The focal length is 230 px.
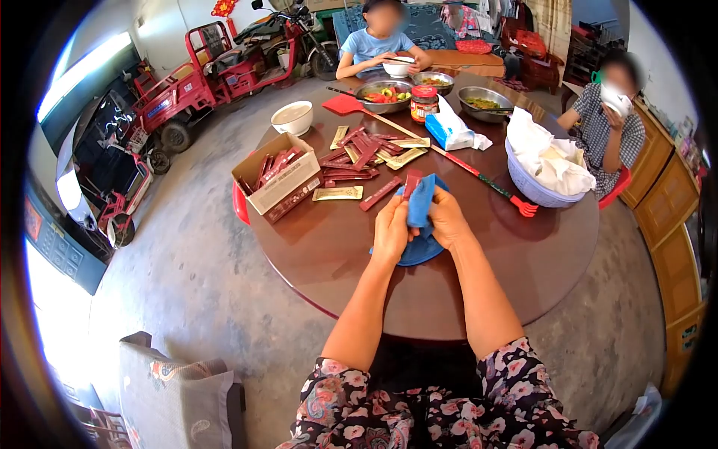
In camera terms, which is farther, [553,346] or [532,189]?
[553,346]

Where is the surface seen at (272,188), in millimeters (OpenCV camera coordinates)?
(-193, -77, 425)

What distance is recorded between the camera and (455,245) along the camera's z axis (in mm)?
345

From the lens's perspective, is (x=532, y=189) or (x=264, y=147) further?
(x=264, y=147)

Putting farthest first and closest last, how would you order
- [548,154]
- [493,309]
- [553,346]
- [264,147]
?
[553,346], [264,147], [548,154], [493,309]

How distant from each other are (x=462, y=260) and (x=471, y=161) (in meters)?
0.348

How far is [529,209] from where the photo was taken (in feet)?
1.344

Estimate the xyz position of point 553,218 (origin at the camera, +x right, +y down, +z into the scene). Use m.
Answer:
(0.480, -0.024, 0.448)

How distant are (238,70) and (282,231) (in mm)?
2238

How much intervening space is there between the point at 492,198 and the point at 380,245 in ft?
1.221

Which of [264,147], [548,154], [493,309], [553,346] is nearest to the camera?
[493,309]

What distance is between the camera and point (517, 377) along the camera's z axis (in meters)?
0.206

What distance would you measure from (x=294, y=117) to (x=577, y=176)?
0.756 m

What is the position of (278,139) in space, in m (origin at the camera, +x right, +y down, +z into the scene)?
(-0.222, -0.215, 0.501)

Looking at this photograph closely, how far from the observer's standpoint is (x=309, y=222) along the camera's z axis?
0.562 m

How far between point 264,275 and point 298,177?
0.837m

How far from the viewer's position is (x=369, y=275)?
33.8cm

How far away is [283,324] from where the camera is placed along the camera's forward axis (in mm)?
946

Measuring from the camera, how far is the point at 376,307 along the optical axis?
333 millimetres

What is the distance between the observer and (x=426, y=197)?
1.124ft

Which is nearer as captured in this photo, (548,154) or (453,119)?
(548,154)

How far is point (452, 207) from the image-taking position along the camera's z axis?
347mm

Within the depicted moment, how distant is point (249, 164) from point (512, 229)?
67.2 centimetres
